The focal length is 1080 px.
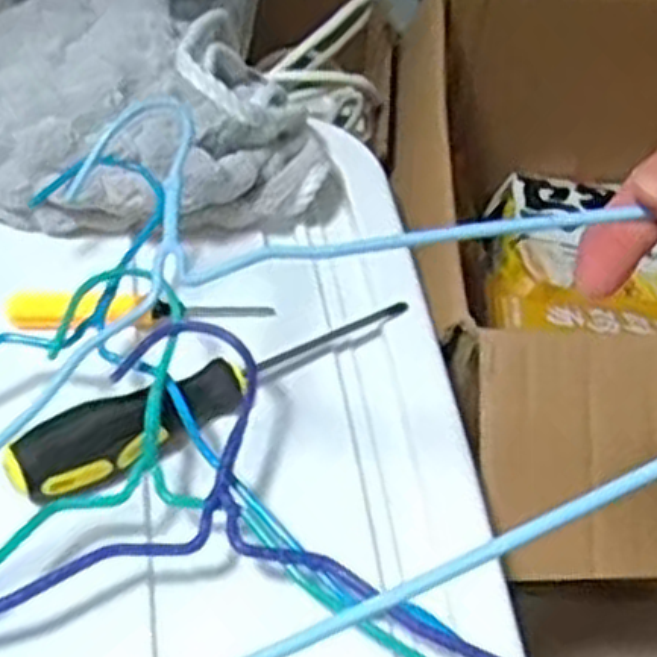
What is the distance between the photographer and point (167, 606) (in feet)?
1.482

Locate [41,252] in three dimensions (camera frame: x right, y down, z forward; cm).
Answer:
(-14.9, -4.0, 56.7)

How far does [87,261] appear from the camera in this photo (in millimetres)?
559

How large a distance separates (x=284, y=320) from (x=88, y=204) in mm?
115

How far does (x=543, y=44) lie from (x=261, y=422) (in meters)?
0.433

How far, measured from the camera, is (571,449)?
21.02 inches

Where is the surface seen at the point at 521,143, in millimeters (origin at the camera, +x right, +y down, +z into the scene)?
(156, -150, 865)

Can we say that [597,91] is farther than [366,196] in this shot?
Yes

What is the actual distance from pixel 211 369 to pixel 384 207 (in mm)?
156

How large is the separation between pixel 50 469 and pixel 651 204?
28.2 centimetres

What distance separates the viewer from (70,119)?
1.755 ft

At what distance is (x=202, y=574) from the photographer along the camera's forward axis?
45.7cm

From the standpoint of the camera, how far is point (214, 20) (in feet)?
1.929

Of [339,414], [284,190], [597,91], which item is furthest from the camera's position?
[597,91]

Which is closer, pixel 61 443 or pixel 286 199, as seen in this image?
pixel 61 443

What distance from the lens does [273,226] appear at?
0.597m

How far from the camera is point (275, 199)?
56.8 cm

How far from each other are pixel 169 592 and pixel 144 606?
0.011 m

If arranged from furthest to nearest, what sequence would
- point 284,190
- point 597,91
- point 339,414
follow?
point 597,91, point 284,190, point 339,414

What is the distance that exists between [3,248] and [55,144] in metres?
0.069

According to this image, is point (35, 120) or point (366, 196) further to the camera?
point (366, 196)

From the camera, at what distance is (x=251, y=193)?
1.857ft

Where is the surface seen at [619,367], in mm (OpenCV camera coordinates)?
(145, 20, 533)
